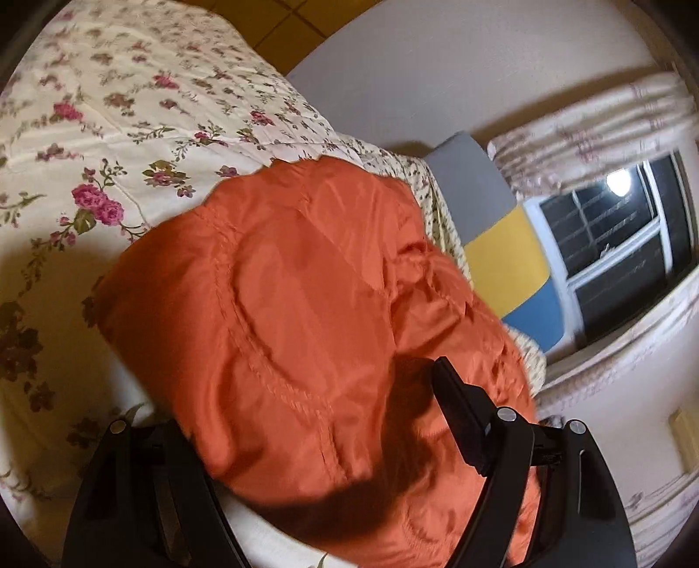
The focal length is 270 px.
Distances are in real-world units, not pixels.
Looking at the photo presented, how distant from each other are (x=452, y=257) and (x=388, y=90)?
38.24 inches

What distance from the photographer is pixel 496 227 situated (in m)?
0.981

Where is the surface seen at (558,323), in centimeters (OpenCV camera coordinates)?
(110.4, 16.2, 111.1)

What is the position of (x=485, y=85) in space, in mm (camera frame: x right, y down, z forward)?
(695, -1058, 942)

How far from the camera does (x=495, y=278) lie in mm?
1033

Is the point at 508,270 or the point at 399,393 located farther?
the point at 508,270

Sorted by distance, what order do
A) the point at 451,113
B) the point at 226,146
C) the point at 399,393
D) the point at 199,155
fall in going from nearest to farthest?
the point at 399,393, the point at 199,155, the point at 226,146, the point at 451,113

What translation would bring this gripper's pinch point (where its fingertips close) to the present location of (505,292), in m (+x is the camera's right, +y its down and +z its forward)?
(0.687, -0.039, 0.918)

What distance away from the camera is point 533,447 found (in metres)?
0.054

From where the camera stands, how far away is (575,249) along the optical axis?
127.5cm

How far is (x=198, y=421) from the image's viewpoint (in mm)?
57

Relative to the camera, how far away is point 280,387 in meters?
0.071

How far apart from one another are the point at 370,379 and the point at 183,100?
0.272 metres

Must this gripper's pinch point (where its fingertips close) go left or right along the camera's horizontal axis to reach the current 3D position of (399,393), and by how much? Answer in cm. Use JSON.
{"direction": "right", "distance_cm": 2.1}

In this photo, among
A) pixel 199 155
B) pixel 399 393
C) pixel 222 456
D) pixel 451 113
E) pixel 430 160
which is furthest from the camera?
pixel 451 113

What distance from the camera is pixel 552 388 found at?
1.259 m

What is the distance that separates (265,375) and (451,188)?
1083 millimetres

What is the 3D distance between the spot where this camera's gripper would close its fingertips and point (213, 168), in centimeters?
15.5

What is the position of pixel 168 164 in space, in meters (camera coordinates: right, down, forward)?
(-0.116, -0.082, 0.129)

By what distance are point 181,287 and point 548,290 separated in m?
1.421

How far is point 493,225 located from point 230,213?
1.130 m

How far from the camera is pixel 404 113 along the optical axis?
1168mm

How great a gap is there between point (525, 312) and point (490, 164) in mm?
691

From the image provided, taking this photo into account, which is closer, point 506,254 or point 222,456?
point 222,456

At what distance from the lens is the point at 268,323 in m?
0.075

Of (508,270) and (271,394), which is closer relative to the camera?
(271,394)

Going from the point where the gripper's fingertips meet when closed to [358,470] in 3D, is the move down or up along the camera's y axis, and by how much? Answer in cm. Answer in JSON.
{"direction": "down", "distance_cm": 2.6}
